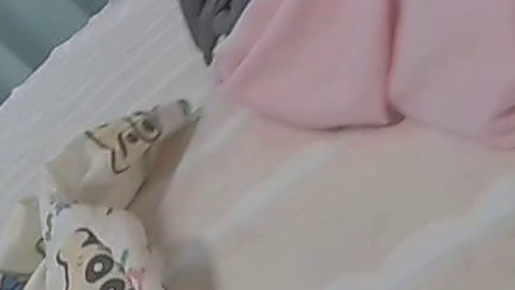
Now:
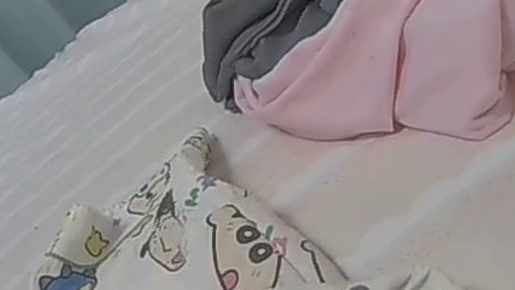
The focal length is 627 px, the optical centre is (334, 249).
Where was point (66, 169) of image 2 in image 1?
[71, 137]
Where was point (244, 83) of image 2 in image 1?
[220, 44]
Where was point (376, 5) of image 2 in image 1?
out of view
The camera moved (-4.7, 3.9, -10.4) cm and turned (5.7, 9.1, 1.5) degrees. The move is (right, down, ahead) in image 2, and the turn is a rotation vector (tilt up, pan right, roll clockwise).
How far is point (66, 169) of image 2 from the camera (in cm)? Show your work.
Same point in image 1: (71, 137)
Lens distortion: too large to triangulate
Depth ≈ 58.5 cm
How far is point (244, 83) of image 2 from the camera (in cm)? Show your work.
Same point in image 1: (220, 44)
Lens distortion: too large to triangulate
Depth ≈ 40.3 cm
